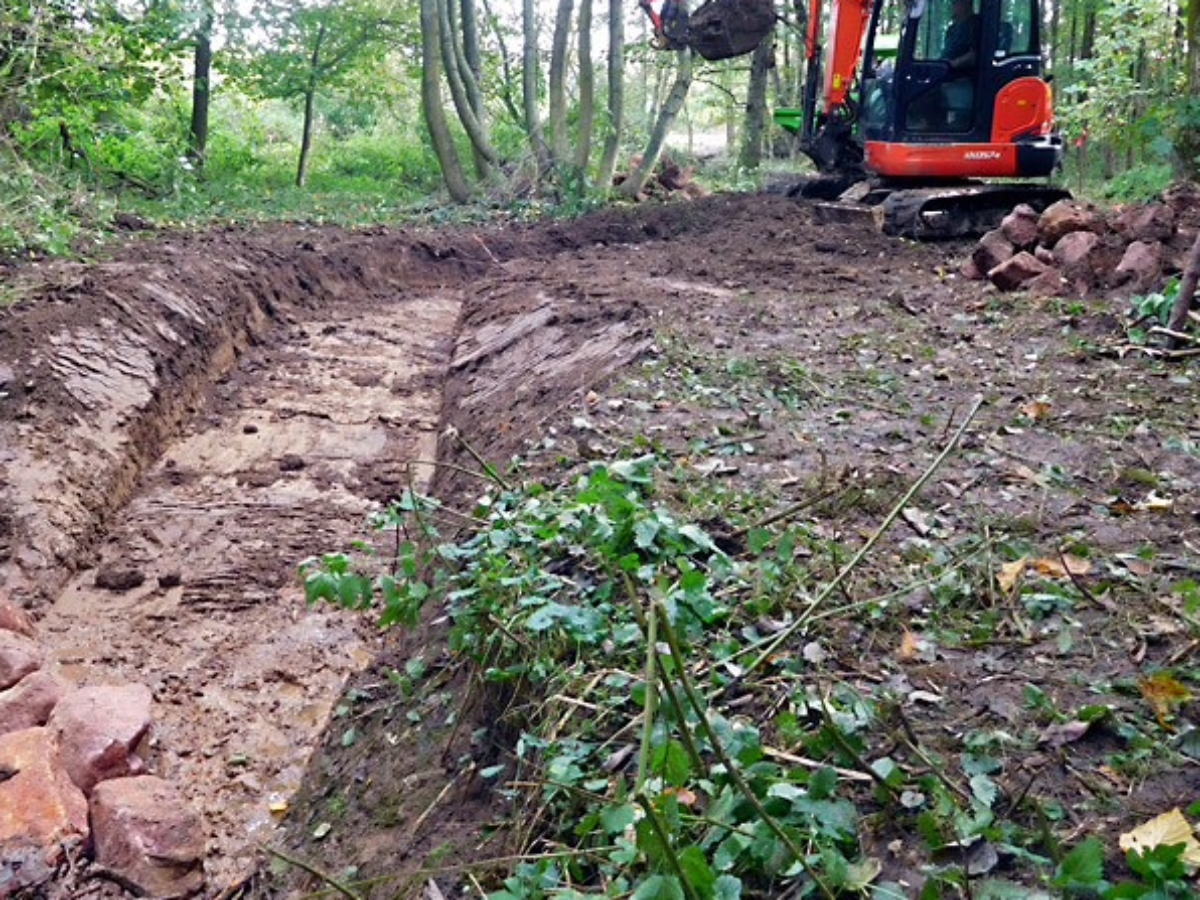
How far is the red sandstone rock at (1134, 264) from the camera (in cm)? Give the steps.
Edge pixels: (1113, 269), (1162, 269)
Actual span ≈ 28.7 cm
Apparent span = 1162 − 1113 = 49 px
Focal length ≈ 950 px
Distance = focal length × actual span ÷ apparent span = 950 × 28.7 ÷ 49 = 556.4 cm
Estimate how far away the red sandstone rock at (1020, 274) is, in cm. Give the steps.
Edge pixels: (994, 285), (1037, 258)
Actual span ≈ 34.1 cm
Apparent span = √((1037 − 994)² + (285 − 258)²) = 51 px
Distance = focal length × actual span ÷ apparent span = 950 × 34.1 ÷ 51 = 635.2 cm
